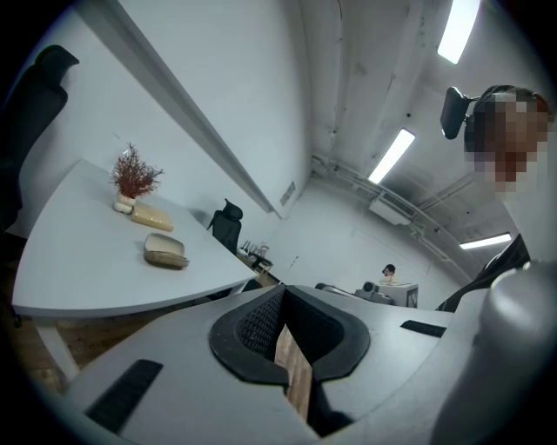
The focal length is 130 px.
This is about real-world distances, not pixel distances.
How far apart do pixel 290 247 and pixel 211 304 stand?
3.06 metres

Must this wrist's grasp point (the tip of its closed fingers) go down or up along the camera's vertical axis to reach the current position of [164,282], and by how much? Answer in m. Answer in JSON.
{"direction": "down", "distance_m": 0.128}

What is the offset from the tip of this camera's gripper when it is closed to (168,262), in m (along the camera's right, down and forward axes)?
(-0.375, 0.079, 0.228)

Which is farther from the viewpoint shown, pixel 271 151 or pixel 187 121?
pixel 271 151

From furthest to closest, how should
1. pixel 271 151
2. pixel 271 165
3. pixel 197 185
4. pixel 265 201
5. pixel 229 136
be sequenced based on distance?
pixel 265 201 → pixel 271 165 → pixel 271 151 → pixel 197 185 → pixel 229 136

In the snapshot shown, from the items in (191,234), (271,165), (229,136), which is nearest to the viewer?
(191,234)

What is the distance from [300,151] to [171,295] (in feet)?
8.31

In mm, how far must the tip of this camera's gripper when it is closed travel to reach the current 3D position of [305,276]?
3054

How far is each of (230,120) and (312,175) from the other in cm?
277.6

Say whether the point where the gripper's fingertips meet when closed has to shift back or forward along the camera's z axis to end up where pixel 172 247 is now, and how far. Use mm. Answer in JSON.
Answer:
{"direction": "forward", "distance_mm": 314}

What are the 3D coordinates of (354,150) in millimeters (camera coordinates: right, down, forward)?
(1388, -1360, 2184)

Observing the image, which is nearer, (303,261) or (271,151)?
(271,151)

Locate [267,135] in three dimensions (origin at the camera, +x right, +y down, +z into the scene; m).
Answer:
(-0.173, -1.010, 1.381)

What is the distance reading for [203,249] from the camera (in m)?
0.67

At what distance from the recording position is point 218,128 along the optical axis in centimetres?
88.2

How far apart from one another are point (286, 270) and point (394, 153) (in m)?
2.97

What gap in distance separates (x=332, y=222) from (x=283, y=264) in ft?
5.04

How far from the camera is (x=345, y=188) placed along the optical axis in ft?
10.44

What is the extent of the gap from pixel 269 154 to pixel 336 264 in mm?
2627

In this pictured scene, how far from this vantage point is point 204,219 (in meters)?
1.43

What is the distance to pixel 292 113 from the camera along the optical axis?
4.869 ft

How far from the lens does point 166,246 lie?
0.40 metres

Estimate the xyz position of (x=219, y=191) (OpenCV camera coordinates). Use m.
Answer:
(-0.731, -0.347, 1.439)

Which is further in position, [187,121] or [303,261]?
[303,261]

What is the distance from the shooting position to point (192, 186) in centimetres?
111.2

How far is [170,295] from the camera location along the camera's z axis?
27.0 centimetres

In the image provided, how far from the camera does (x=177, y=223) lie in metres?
0.72
